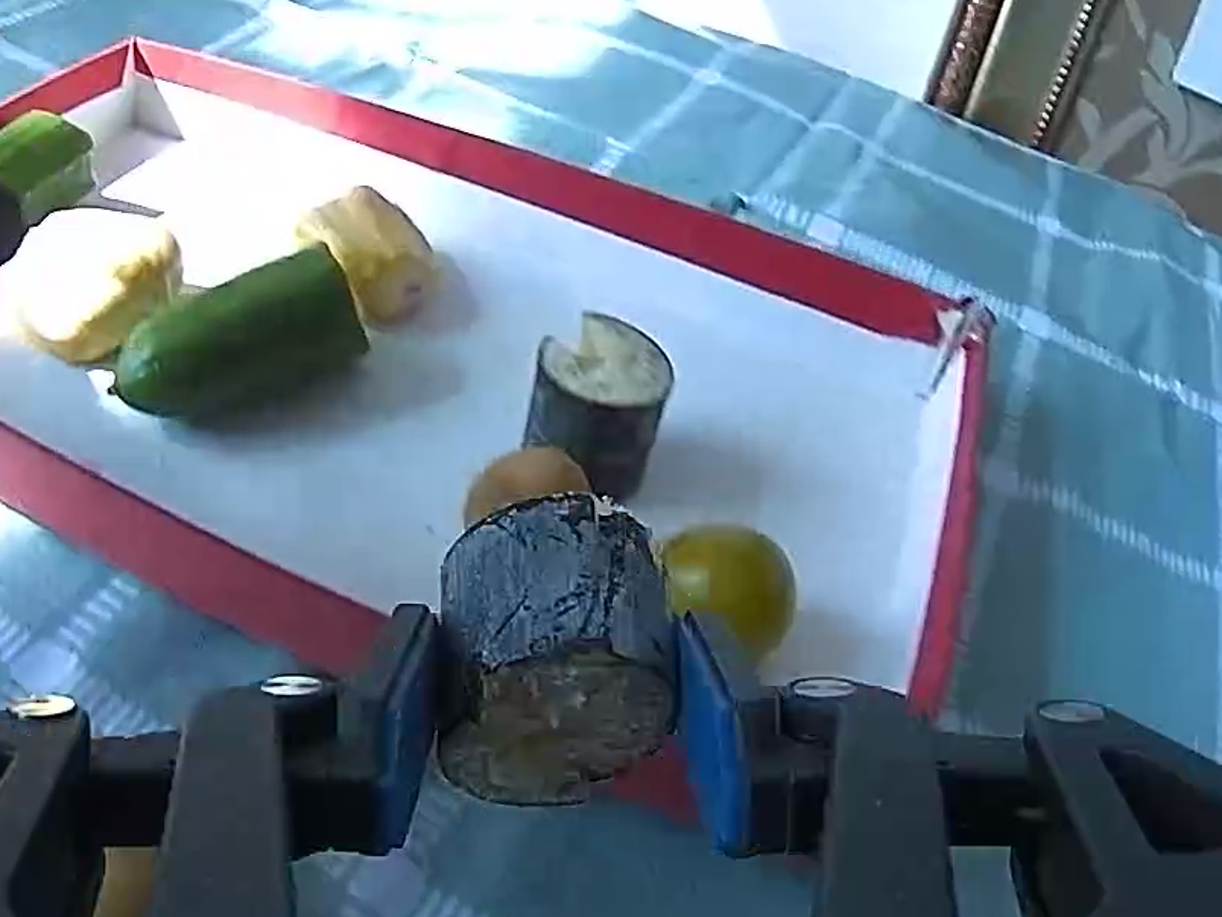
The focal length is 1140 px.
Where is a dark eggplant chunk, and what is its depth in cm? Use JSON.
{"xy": [552, 593], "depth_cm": 13.1}
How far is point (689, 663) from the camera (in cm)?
12.2
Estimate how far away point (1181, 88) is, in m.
0.567
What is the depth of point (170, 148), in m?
0.391
